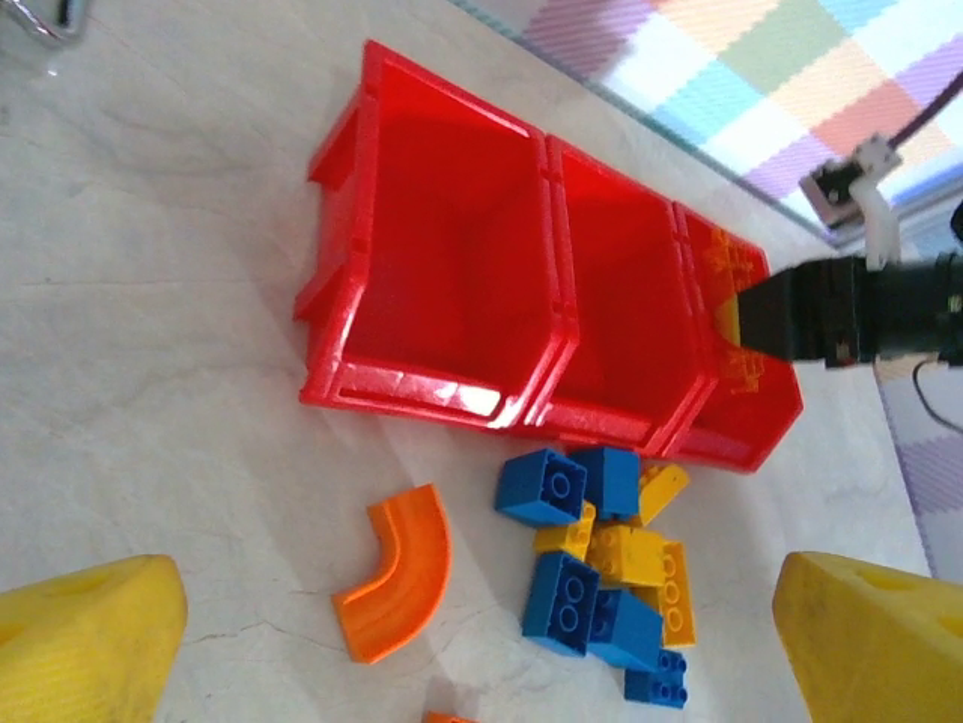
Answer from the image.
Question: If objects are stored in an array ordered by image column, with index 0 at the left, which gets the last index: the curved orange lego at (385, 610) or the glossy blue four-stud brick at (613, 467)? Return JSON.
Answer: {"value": "the glossy blue four-stud brick"}

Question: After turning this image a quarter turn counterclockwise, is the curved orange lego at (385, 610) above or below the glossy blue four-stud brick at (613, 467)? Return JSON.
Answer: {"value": "below"}

